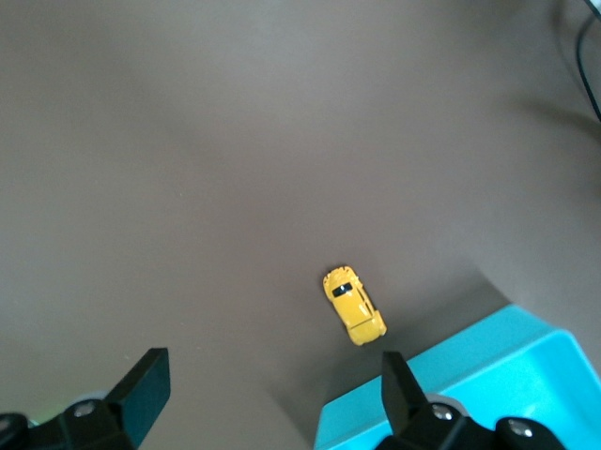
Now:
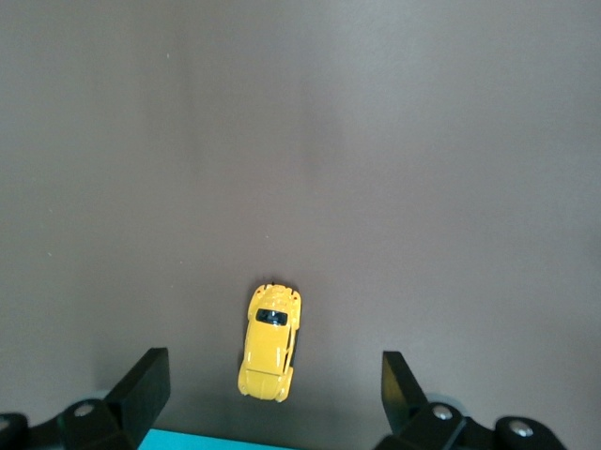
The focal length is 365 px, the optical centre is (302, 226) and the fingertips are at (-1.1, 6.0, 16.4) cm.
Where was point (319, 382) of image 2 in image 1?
[401, 306]
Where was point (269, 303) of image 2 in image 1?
[335, 283]
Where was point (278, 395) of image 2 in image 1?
[380, 331]
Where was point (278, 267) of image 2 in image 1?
[326, 260]
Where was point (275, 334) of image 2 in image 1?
[351, 297]
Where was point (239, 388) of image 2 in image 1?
[356, 343]
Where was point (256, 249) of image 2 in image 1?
[306, 260]
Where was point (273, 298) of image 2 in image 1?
[335, 279]
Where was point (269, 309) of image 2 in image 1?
[338, 287]
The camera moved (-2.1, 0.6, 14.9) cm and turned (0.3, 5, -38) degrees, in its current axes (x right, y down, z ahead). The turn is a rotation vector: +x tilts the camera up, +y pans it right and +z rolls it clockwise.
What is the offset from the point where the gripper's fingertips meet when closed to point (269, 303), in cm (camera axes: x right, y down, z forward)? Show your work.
Same point in image 1: (335, 283)
Lens distortion: small
Corrected for the turn = (335, 283) rotated by (-0.3, -5, 38) degrees = (263, 283)
Shift in y = 283 − 303 = -20 px
Pixels from centre = 283 − 226 = 57 px
Depth = (focal length × move down − pixels from centre × move ahead) / shift = (365 × 0.6 − 57 × 14.9) / (-20) = (219 − 849.3) / (-20) = -630.3 / (-20) = 31.5 cm
Right of the camera = (x − centre x) × depth / focal length = (269 − 302) × 31.5 / 365 = -2.8 cm
Down from the camera = (y − centre y) × depth / focal length = (303 − 226) × 31.5 / 365 = 6.6 cm
From the fingertips = (right, down, depth) − fingertips = (-2.8, 6.6, 31.5) − (-1.1, 6.0, 16.4) = (-1.7, 0.6, 15.1) cm
If I closed now, would that point be between the fingertips? no
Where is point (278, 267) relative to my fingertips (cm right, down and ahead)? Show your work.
Same point in image 1: (326, 260)
Lens distortion: small
Corrected for the turn = (326, 260) rotated by (-0.3, -5, 38) degrees = (270, 259)
Shift in x = 270 − 278 = -8 px, too small to triangulate
Depth by eye ≈ 33.1 cm
Right of the camera = (x − centre x) × depth / focal length = (278 − 302) × 33.1 / 365 = -2.2 cm
Down from the camera = (y − centre y) × depth / focal length = (267 − 226) × 33.1 / 365 = 3.7 cm
From the fingertips = (right, down, depth) − fingertips = (-2.2, 3.7, 33.1) − (-1.1, 6.0, 16.4) = (-1.1, -2.3, 16.7) cm
If I closed now, would that point be between the fingertips? no
